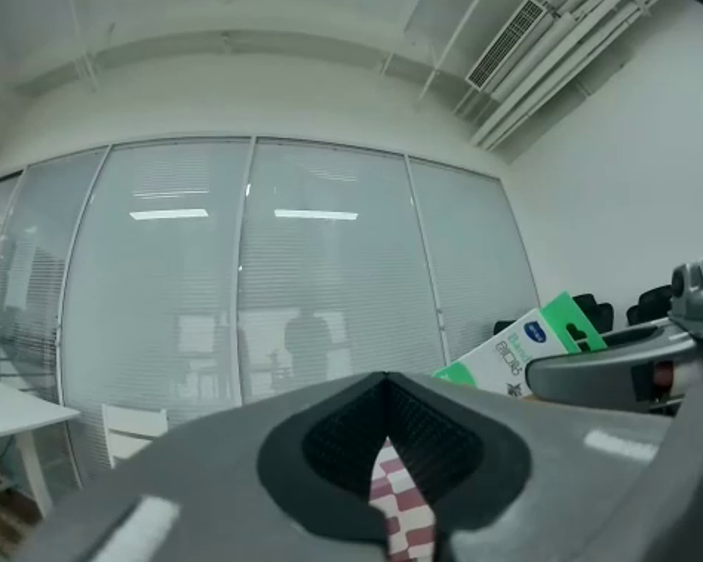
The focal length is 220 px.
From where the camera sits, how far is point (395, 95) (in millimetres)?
1599

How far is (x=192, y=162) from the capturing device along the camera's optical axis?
1080 mm

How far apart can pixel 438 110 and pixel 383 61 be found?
72.0 cm

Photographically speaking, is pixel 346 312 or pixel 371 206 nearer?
pixel 346 312

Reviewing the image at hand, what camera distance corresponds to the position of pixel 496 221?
1499 mm

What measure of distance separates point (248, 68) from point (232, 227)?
1497 millimetres

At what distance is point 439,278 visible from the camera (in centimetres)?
124.4

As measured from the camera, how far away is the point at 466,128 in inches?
68.25

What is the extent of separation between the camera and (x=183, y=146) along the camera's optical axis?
3.554 ft

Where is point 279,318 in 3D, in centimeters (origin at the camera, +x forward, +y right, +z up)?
(101.6, -32.9, -17.1)

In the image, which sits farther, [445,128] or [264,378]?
[445,128]

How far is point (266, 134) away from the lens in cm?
120.5

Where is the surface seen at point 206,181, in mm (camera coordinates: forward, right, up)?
(1077, -815, 529)

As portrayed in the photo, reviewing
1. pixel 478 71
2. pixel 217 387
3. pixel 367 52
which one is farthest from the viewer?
pixel 367 52

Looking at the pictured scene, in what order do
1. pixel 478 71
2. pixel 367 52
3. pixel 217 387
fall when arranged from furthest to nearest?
pixel 367 52 > pixel 478 71 > pixel 217 387

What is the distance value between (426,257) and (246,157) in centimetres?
122.2

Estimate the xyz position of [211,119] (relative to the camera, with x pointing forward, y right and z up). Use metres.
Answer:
(1.155, -0.960, 1.031)

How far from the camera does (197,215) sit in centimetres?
102.9

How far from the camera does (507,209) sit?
1.58 meters

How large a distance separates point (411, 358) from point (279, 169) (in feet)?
4.18

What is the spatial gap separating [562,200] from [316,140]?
1.95m

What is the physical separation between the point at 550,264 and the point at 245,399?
2.20 meters
